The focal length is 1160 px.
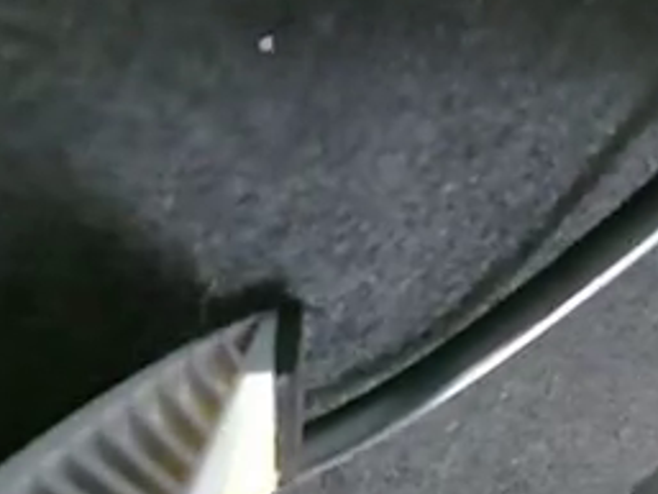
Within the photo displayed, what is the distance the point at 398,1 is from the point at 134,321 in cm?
4.5

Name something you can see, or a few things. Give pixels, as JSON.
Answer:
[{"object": "black cable", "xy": [636, 254]}]

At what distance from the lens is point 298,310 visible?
140 millimetres

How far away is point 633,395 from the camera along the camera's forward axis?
0.651ft

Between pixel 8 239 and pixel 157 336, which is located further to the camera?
pixel 157 336

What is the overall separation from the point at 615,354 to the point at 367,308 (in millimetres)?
55

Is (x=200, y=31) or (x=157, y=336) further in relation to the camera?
(x=157, y=336)

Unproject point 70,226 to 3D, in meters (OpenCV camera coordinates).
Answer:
(-0.025, -0.002, 0.112)

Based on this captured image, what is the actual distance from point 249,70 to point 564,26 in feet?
0.13

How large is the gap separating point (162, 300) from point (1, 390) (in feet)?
0.06

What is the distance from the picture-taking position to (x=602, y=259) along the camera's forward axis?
16.0cm

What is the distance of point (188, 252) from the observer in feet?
0.40

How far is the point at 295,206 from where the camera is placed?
0.413ft

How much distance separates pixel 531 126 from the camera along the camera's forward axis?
0.447ft

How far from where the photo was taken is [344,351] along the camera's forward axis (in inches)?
5.97

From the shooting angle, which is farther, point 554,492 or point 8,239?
point 554,492

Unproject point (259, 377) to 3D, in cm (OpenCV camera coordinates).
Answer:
(-0.7, 1.4, 12.3)

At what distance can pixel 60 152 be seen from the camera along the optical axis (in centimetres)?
10.5
